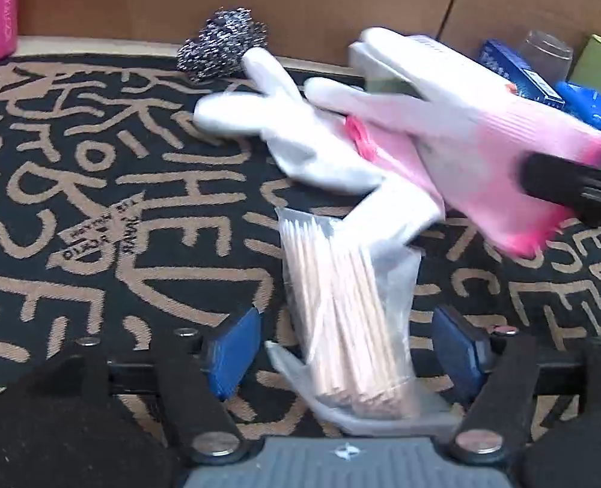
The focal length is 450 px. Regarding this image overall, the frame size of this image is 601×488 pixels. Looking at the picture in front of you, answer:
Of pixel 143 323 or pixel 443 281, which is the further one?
pixel 443 281

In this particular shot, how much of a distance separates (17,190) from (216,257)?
0.104 meters

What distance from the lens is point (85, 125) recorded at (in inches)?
8.64

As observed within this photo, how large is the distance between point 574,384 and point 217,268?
0.137 metres

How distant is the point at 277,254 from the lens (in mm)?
191

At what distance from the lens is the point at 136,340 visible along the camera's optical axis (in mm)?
151

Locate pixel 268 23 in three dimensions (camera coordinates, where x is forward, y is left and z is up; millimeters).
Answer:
(304, 27, 163)

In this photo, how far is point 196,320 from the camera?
0.162 metres

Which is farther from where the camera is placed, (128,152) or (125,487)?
(128,152)

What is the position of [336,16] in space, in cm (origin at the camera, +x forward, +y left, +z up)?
(30.3, -2.4, 16.9)

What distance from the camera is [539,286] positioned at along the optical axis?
0.684ft

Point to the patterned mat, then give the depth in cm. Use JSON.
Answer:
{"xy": [23, 183], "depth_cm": 18.5}

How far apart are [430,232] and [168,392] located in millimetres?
171

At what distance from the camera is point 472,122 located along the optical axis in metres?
0.164

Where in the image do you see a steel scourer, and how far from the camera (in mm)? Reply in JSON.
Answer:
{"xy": [221, 42], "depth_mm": 260}

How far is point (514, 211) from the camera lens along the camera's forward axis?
0.163 metres

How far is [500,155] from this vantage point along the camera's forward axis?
15.9cm

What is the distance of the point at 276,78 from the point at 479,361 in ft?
0.609
